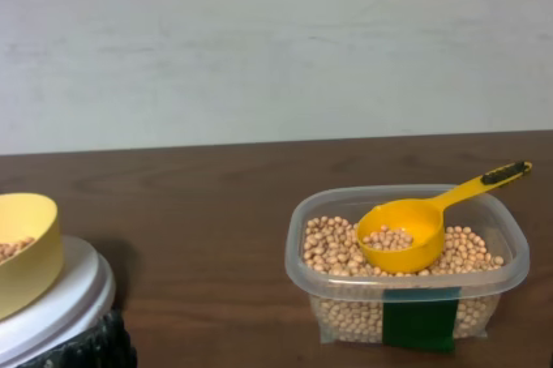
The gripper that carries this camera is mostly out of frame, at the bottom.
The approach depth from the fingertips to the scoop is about 21 centimeters.
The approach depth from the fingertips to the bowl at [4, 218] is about 22 centimeters.
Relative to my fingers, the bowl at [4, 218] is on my left.
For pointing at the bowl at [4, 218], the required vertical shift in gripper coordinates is down.
